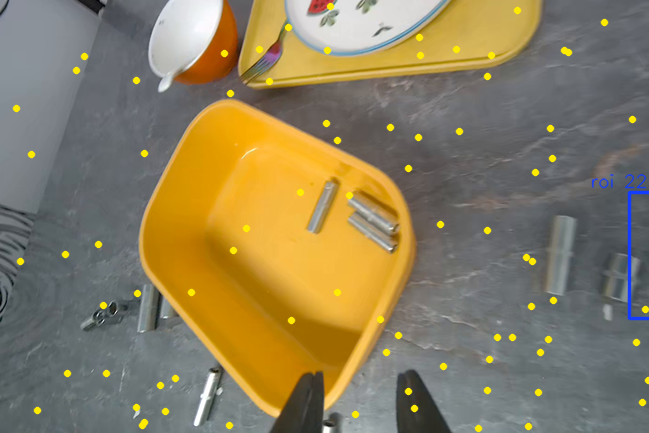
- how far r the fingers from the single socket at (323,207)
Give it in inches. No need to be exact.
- 8 inches
